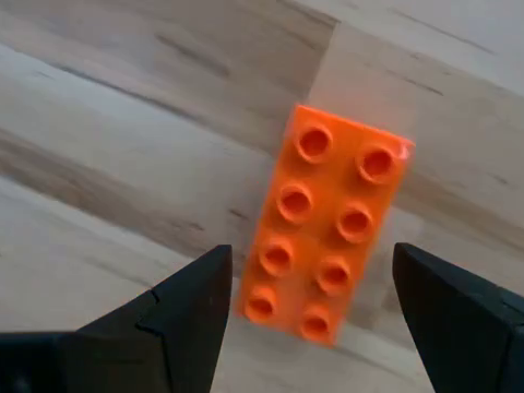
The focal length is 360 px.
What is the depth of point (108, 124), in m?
0.12
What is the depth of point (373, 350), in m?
0.13
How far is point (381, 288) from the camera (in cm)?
12.3
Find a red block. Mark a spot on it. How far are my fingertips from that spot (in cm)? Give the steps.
Where the fingertips would meet: pixel (317, 258), depth ≈ 10.9 cm
Red block: pixel (325, 223), depth ≈ 9.8 cm
Forward = object depth - fingertip depth = 9.8 - 10.9 = -1.1 cm
Right of the fingertips ≈ 0.1 cm
Down from the fingertips ≈ -1.1 cm
Total distance = √(forward² + right² + down²) = √((-1.1)² + 0.1² + (-1.1)²) = 1.6 cm
